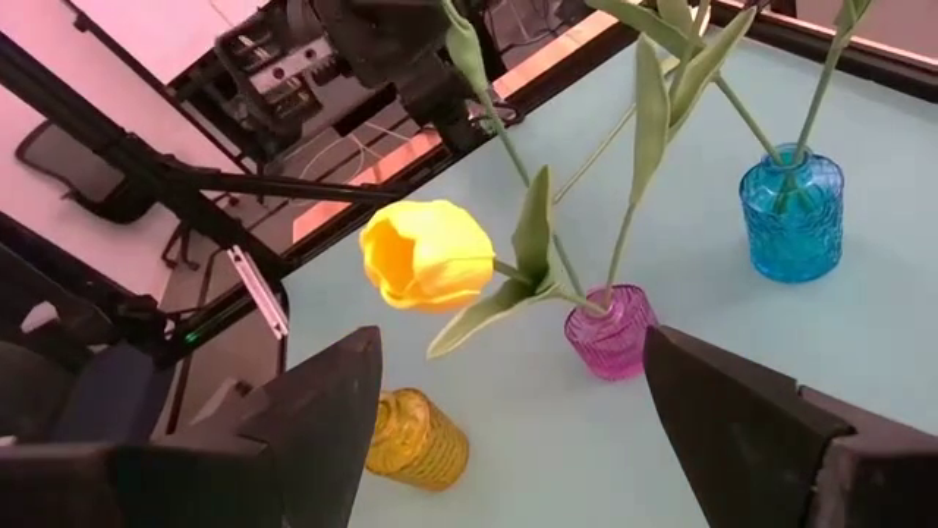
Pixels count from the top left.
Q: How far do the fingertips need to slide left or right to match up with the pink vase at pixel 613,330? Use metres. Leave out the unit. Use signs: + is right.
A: +0.089
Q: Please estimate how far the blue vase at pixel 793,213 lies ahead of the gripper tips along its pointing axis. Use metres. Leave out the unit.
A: 0.225
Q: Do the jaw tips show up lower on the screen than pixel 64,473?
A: no
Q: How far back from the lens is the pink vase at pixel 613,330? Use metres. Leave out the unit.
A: 0.351
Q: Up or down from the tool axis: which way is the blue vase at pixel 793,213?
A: down
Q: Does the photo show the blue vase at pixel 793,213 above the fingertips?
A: yes
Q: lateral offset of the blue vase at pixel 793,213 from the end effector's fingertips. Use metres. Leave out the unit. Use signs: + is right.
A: +0.209
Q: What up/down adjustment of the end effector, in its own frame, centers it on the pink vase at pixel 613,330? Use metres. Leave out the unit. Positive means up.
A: -0.114
